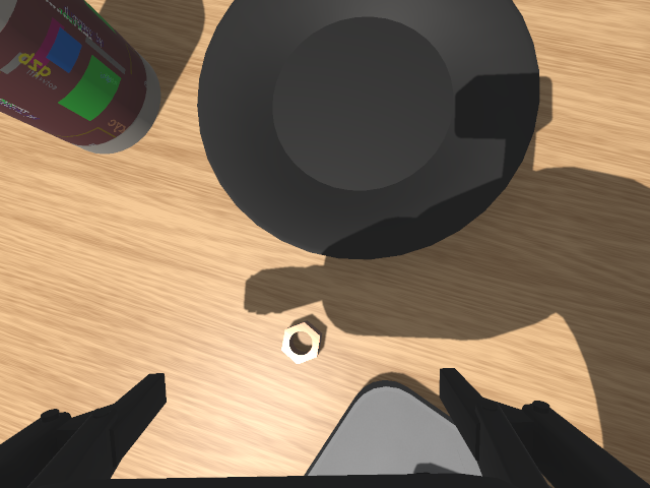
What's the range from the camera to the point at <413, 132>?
0.212 meters from the camera.
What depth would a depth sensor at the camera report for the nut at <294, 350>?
About 0.206 meters from the camera.
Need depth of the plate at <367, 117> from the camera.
0.216 meters or so.
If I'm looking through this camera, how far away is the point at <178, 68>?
0.236 meters.
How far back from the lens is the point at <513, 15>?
Its depth is about 0.197 meters.
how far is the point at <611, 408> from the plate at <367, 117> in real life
About 0.198 meters.
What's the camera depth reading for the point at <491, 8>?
0.201 meters, roughly.
